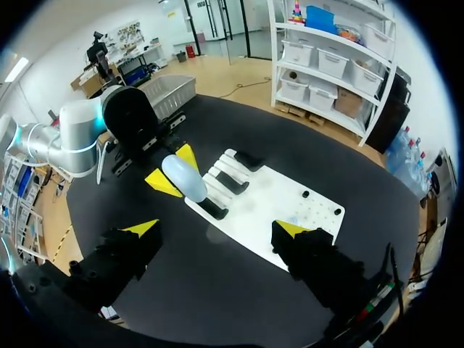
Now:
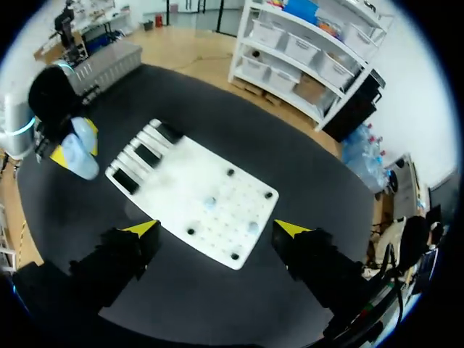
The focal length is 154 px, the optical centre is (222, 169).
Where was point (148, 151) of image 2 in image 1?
[230, 178]
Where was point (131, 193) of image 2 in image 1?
[216, 218]
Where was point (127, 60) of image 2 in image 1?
[183, 91]
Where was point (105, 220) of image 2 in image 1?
[183, 244]
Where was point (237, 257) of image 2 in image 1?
hidden
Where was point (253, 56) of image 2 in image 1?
[291, 77]
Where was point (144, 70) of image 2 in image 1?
[201, 100]
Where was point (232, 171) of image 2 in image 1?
[307, 193]
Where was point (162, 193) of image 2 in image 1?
[246, 217]
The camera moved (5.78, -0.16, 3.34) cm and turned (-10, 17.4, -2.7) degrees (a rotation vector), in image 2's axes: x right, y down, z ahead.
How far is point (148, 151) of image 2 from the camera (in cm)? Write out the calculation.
Same point in image 1: (230, 178)
Lens distortion: too large to triangulate
Depth by eye ≈ 24.3 cm
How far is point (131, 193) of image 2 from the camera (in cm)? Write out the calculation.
Same point in image 1: (216, 218)
Lens distortion: too large to triangulate
Depth by eye ≈ 21.6 cm
